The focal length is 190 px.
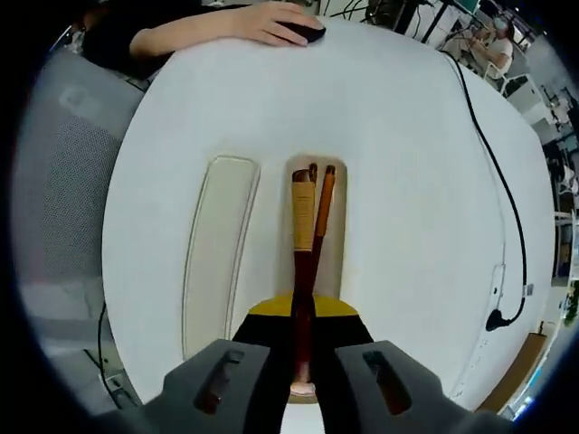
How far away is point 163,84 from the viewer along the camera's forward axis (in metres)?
0.200

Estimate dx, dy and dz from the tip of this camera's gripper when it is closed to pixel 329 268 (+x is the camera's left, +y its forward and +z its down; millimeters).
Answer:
(-14, 25, -8)

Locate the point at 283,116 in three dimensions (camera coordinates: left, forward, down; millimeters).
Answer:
(16, 183, -99)

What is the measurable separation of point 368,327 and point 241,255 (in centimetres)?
13.9

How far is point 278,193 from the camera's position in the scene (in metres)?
0.170

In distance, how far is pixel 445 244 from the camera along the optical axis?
0.530 ft

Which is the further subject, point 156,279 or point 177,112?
point 177,112

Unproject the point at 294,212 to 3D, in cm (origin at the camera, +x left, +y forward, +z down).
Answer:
(0.3, 12.7, 0.1)

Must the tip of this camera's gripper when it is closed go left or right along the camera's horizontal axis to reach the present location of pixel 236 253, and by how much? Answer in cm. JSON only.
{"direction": "left", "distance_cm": 6.7}

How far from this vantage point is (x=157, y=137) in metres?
0.182

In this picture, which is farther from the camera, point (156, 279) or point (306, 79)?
point (306, 79)

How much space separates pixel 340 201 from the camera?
0.541ft

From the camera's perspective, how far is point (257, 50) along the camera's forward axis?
205 mm

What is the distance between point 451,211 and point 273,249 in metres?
0.199

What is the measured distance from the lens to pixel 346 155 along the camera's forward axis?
6.92 inches

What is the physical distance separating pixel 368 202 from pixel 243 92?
0.615ft

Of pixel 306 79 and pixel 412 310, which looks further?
pixel 306 79

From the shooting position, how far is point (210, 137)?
0.180 meters

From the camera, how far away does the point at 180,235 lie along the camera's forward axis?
16.4 centimetres

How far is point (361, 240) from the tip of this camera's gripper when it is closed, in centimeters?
6.4

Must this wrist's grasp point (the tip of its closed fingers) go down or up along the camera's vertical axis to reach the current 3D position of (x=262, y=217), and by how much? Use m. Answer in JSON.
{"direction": "up", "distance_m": 0.050}

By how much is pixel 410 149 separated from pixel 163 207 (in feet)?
0.906

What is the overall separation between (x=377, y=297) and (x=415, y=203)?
0.325 feet

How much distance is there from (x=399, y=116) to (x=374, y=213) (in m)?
0.127

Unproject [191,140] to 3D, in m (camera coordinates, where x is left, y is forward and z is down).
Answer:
(0.121, 0.180, -0.079)
